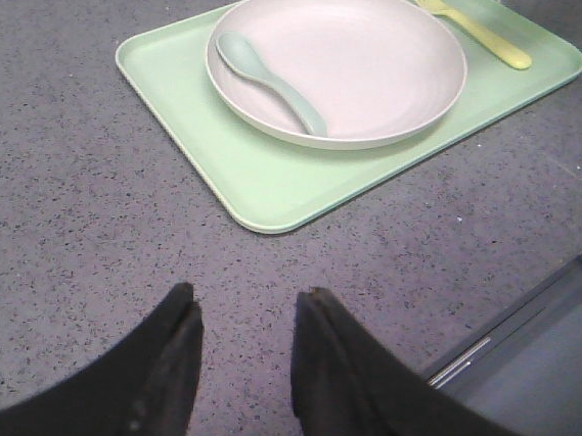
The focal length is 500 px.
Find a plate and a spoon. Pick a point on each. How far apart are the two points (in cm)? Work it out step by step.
Plate: pixel (372, 59), depth ≈ 47.2 cm
Spoon: pixel (235, 49), depth ≈ 45.6 cm
Gap across the image ≈ 12.8 cm
Depth gap = 47.2 - 45.6 = 1.6 cm
Distance = √(gap across the image² + depth gap²) = √(12.8² + 1.6²) = 12.9 cm
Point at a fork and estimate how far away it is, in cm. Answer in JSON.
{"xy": [506, 51], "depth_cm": 48.0}
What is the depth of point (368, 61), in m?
0.471
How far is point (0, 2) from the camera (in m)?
0.545
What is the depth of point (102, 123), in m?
0.424
